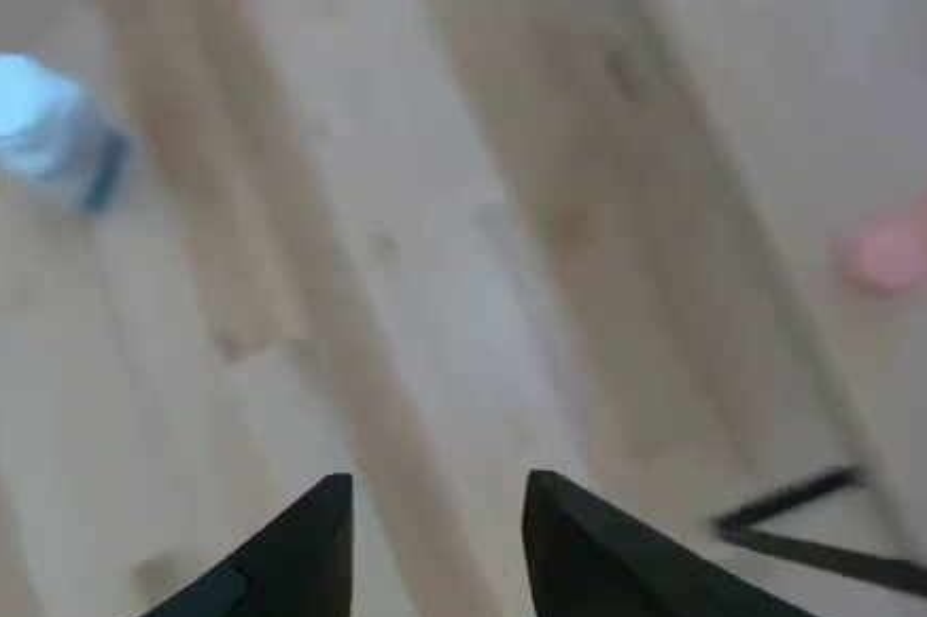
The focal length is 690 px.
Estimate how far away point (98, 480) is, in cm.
36.1
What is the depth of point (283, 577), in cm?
7.0
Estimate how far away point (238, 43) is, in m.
0.383
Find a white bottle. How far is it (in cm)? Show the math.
Position in the image: (39, 130)
Edge pixels: (14, 174), (68, 79)
Size in the image = √((68 - 14)² + (174 - 79)²) = 109 px
True size ≈ 5.1 cm
Depth = focal length · true size / size in the image = 690 · 5.1 / 109 = 32.3 cm
